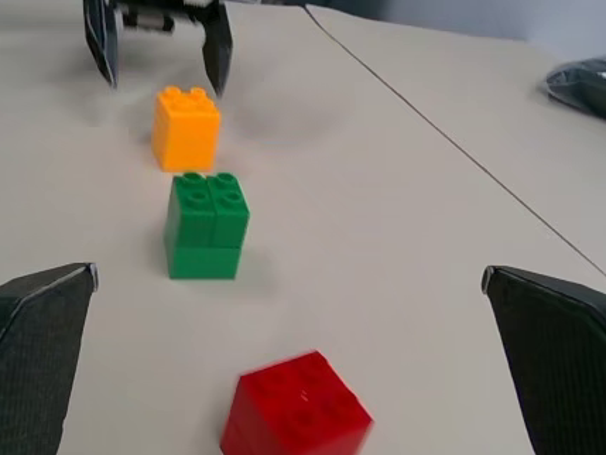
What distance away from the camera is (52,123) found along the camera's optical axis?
332mm

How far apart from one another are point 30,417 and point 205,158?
0.264m

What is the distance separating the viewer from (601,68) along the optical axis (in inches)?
25.25

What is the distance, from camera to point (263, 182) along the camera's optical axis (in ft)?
1.106

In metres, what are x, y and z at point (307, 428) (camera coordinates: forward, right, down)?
(0.156, 0.001, 0.057)

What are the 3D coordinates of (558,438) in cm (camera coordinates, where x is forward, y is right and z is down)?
(8.0, 3.6, 3.0)

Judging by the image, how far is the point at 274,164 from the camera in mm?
358

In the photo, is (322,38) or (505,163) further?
(322,38)

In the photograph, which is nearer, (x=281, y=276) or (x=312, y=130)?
(x=281, y=276)

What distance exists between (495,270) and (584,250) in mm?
304

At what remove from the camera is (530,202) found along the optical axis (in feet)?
1.346

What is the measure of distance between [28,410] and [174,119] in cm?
24.8

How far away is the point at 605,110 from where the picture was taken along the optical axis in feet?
2.151

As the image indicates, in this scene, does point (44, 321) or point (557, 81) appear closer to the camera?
point (44, 321)

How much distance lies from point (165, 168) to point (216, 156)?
1.62 inches

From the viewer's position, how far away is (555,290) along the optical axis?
0.083 metres

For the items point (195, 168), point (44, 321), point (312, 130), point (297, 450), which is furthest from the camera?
point (312, 130)

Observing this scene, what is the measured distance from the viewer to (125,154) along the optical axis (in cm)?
32.4

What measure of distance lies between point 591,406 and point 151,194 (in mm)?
258

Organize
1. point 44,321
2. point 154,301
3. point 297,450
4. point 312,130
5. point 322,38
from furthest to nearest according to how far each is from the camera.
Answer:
point 322,38 → point 312,130 → point 154,301 → point 297,450 → point 44,321

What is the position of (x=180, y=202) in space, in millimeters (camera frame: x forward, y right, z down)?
(232, -52, -10)

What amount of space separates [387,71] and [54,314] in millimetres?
559

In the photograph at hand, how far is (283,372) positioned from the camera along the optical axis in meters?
0.170
